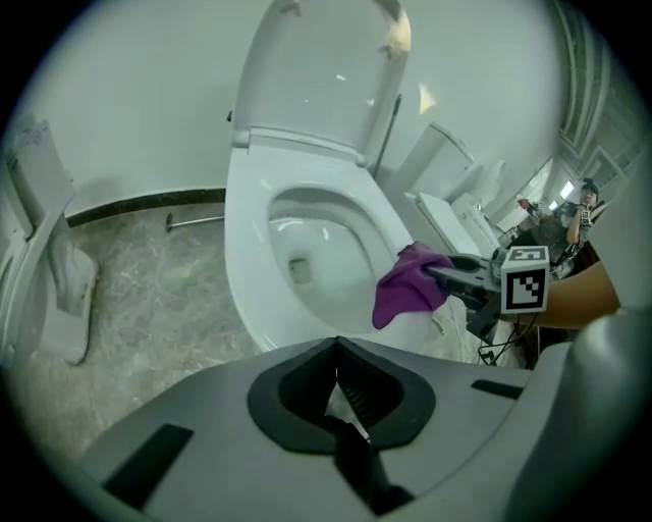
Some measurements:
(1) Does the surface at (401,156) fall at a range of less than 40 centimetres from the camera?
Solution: No.
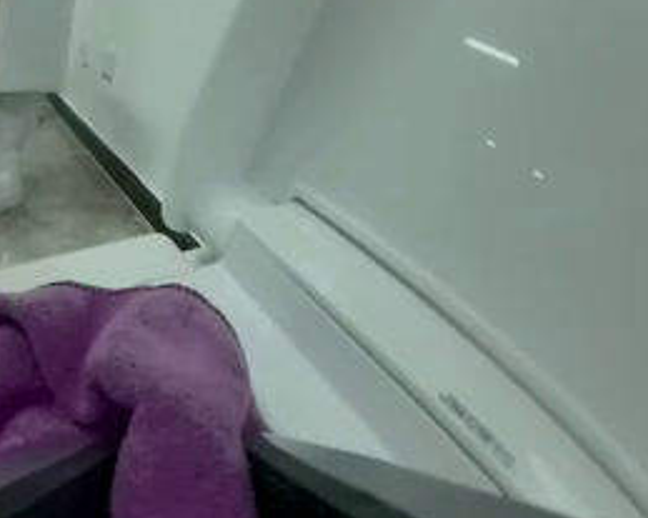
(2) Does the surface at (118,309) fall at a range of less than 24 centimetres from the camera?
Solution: Yes.
